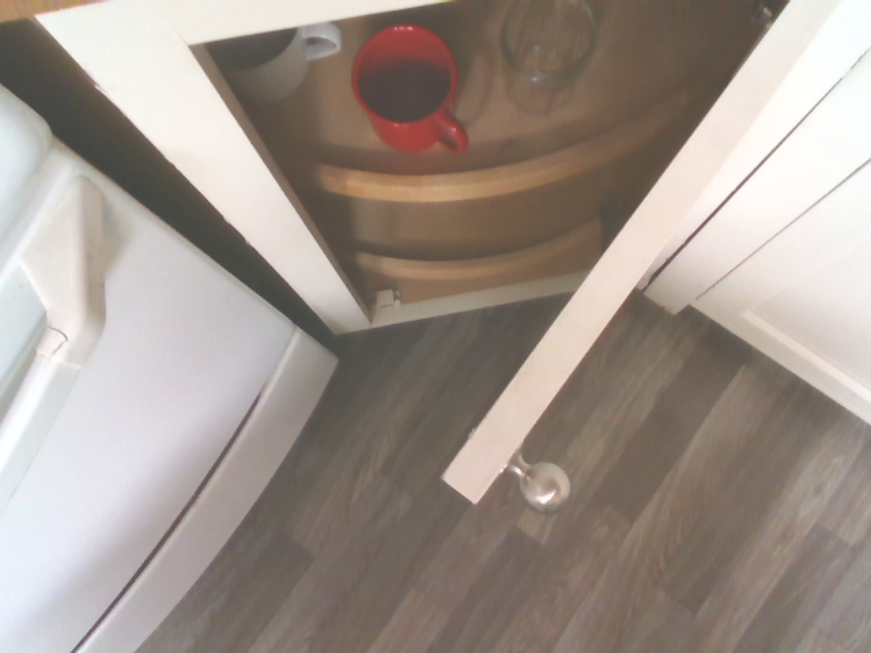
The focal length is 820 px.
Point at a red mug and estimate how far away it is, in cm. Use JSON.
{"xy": [403, 78], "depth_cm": 74.5}
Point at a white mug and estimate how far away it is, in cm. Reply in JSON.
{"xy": [264, 82], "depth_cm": 75.3}
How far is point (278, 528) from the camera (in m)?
1.140
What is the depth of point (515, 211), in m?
1.038
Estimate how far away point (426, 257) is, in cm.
105.7
